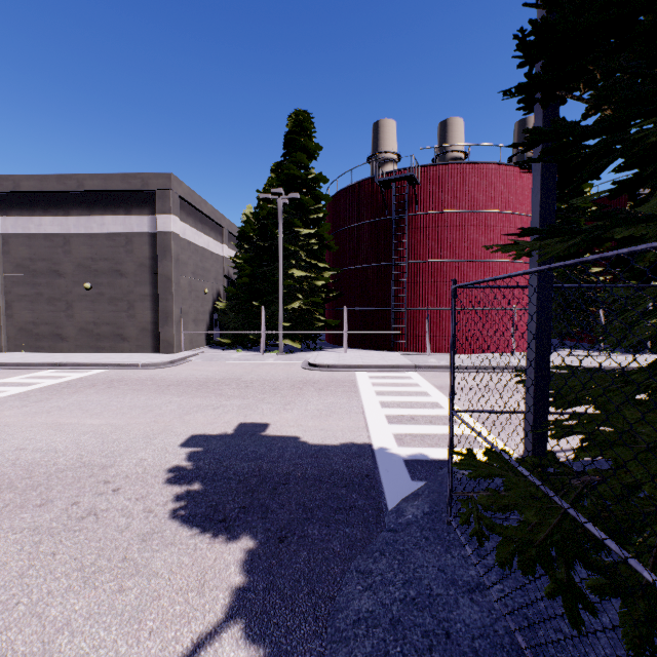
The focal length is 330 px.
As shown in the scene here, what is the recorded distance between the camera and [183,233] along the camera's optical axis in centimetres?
2173

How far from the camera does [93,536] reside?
4219 millimetres

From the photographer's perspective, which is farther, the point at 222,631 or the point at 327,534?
the point at 327,534

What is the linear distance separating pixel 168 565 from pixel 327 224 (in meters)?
24.0

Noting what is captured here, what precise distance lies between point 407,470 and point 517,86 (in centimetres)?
568

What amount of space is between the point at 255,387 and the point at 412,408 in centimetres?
591

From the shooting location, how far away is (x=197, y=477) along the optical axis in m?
5.70

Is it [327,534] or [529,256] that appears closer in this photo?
[529,256]

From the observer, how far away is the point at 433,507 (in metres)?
4.67

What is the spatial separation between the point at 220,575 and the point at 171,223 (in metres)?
20.4

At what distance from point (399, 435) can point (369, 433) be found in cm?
71

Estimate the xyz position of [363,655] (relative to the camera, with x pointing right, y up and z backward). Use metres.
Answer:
(0.29, -2.67, -2.68)

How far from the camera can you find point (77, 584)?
3.47 meters

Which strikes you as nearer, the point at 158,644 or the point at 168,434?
the point at 158,644

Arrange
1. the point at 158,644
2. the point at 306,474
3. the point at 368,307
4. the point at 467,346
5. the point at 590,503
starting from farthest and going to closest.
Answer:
the point at 368,307
the point at 467,346
the point at 306,474
the point at 158,644
the point at 590,503

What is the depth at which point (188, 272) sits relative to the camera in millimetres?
22469

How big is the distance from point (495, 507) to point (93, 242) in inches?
978

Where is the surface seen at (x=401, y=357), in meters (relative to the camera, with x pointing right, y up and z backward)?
(4.15, -1.65, -18.58)

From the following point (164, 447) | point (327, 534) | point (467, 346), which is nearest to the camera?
point (327, 534)

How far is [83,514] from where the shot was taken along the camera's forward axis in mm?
4668

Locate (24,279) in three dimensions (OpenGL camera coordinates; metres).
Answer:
(-19.14, 3.07, -20.66)

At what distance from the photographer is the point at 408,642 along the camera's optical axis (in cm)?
278

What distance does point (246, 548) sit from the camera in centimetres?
400
